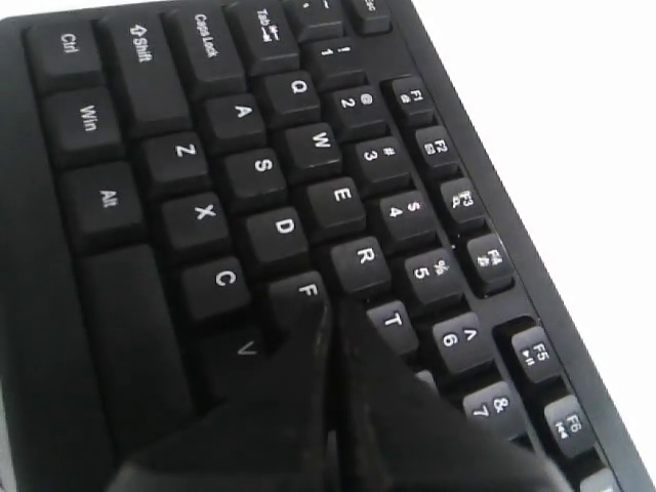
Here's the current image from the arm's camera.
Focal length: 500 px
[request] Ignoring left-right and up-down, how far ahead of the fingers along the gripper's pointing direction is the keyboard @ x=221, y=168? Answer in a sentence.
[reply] Projected onto the approach axis, the distance from the fingertips to the keyboard comes to 3.6 centimetres.
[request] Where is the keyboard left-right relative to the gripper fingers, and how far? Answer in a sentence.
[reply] To be in line with the keyboard, the fingertips should slide 3.0 centimetres left.
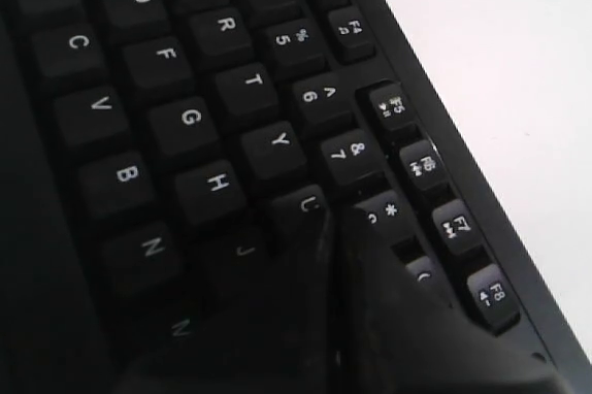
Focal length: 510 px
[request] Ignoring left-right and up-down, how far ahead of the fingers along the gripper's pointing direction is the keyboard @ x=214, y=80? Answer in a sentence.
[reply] Projected onto the approach axis, the distance from the fingertips to the keyboard comes to 3.3 centimetres.
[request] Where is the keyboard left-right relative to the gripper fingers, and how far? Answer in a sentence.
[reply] To be in line with the keyboard, the fingertips should slide 3.2 centimetres left.
